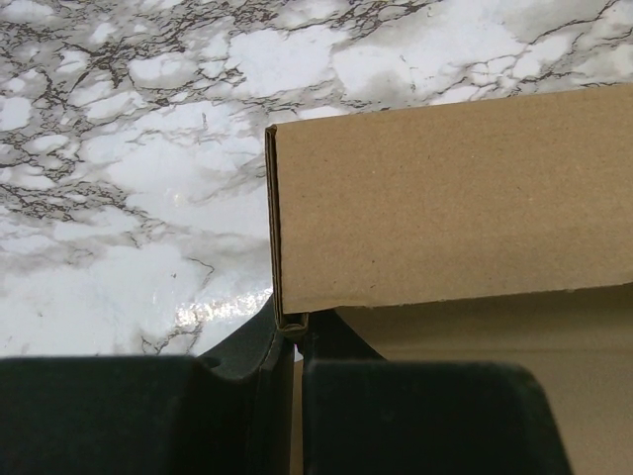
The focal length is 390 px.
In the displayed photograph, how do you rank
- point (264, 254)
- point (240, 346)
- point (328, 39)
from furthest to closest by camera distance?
point (328, 39)
point (264, 254)
point (240, 346)

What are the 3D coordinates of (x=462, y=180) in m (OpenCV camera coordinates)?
(0.033, -0.014, 0.090)

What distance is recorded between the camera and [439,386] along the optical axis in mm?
32

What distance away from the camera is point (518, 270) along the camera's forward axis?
0.272ft

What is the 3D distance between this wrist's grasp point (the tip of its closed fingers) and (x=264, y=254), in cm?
4.5

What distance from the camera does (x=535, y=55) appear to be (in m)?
0.193

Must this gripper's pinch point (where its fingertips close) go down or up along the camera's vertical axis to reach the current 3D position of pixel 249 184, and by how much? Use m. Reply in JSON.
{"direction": "up", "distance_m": 0.048}

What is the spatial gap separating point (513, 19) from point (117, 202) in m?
0.227

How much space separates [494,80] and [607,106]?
10.9cm

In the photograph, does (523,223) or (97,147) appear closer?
(523,223)

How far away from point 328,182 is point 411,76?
0.442ft

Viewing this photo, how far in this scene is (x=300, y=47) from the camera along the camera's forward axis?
20.8 centimetres

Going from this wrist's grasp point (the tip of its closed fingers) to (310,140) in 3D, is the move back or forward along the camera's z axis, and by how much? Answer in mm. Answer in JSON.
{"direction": "back", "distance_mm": 54}

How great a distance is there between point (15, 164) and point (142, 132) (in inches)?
2.98

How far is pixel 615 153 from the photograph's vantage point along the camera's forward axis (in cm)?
9.2

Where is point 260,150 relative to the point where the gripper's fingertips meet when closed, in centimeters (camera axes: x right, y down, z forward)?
(-2.4, -6.5, 4.9)

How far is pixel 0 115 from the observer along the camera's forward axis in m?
0.221

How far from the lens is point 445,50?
0.198 m

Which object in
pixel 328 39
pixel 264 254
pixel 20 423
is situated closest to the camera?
pixel 20 423

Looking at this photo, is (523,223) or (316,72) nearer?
(523,223)

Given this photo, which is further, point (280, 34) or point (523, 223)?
point (280, 34)

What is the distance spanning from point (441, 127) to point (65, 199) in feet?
0.654

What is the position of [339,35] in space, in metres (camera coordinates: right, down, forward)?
(0.011, -0.111, 0.207)

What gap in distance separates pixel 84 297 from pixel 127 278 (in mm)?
24

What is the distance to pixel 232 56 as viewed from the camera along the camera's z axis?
212mm

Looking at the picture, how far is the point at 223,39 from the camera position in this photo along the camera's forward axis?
215 mm

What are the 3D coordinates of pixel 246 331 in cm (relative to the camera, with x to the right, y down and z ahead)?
(-1.8, 2.2, 9.4)
